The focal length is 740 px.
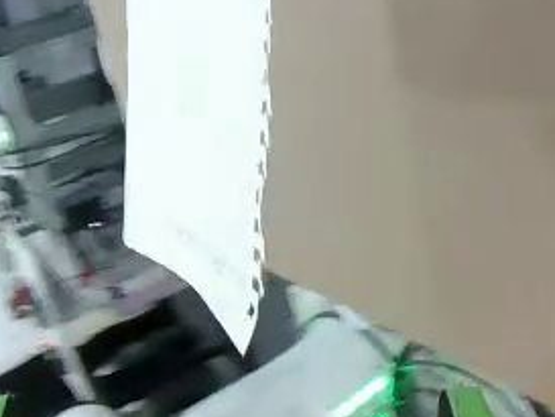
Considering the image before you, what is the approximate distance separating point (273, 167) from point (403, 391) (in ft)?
1.141

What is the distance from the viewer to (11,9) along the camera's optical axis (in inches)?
147.36

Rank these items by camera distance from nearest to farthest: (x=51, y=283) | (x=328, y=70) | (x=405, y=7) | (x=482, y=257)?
(x=405, y=7)
(x=482, y=257)
(x=328, y=70)
(x=51, y=283)

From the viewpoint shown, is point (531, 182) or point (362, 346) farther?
point (362, 346)

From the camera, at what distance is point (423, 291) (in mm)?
498

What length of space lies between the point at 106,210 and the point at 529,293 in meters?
2.263

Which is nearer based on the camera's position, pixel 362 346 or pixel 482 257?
pixel 482 257

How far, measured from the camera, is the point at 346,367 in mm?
836

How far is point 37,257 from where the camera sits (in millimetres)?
2604

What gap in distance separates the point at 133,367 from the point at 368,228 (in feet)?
10.349

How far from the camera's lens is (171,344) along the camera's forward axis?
3595 mm

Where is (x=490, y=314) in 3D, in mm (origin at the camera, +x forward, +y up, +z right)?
(448, -66, 134)

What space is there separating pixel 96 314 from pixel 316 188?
222.3cm

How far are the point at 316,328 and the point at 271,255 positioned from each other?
0.875 ft

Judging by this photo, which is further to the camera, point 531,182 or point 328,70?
point 328,70

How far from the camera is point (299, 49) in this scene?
1.660ft

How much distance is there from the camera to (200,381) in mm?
3478

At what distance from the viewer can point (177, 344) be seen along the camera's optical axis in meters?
3.596

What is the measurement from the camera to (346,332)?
2.861 feet

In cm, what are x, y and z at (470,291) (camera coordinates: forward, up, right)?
(45.5, -5.3, 12.2)

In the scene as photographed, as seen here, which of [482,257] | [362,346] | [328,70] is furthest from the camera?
[362,346]

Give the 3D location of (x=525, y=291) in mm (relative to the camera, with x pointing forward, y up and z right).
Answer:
(411, -48, 144)

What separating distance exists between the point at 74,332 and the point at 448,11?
237.9 centimetres
